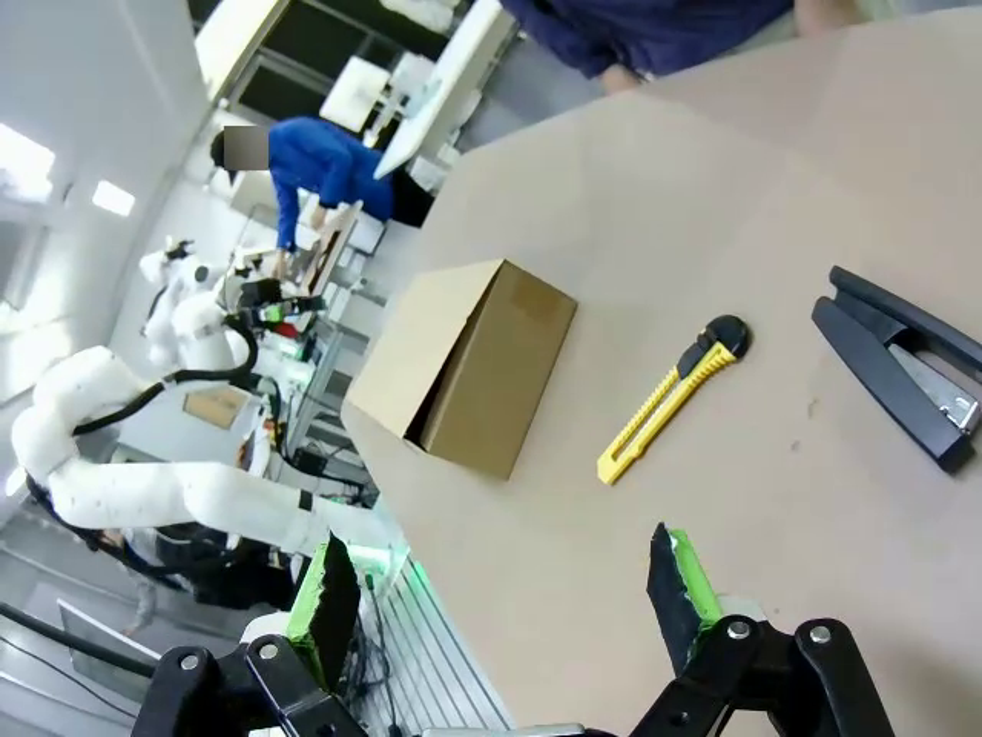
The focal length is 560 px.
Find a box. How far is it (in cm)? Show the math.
Pixel: (451, 380)
Endpoints: (421, 447), (520, 268)
Apparent size = √((520 − 421)² + (447 − 268)²) = 205 px
Real size ≈ 17.8 cm
Depth = focal length × real size / apparent size = 560 × 17.8 / 205 = 48.6 cm
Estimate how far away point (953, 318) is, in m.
0.211
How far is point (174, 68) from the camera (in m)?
3.360
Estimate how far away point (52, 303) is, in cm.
304.2
